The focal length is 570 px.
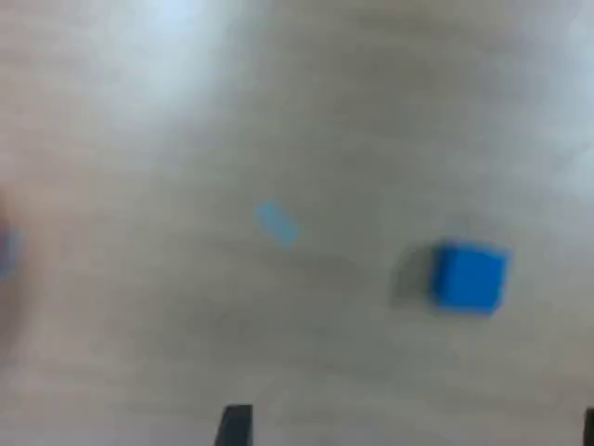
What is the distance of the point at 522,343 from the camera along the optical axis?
28.2 cm

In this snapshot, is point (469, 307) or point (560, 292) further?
point (560, 292)

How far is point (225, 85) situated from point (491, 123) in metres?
0.126

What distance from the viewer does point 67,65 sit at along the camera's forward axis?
10.28 inches

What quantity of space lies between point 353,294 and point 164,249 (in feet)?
0.306

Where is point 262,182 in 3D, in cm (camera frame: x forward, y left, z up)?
(26.9, 1.6, 2.0)

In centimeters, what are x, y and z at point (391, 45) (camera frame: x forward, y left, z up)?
(26.5, -4.4, 8.3)

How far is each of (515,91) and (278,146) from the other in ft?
0.375

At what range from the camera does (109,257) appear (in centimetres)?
27.0

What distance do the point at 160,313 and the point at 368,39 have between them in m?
0.162

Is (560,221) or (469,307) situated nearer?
(469,307)

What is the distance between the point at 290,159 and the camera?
0.269 meters

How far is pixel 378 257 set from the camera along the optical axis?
0.275 meters

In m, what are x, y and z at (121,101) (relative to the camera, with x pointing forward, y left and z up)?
(0.264, 0.081, 0.057)

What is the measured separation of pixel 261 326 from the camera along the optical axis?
0.907ft

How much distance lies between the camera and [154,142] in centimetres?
26.6

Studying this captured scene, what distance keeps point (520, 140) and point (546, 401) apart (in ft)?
0.426

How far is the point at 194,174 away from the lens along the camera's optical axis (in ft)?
0.879

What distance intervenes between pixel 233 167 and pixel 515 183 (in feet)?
0.444

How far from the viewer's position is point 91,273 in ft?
0.889
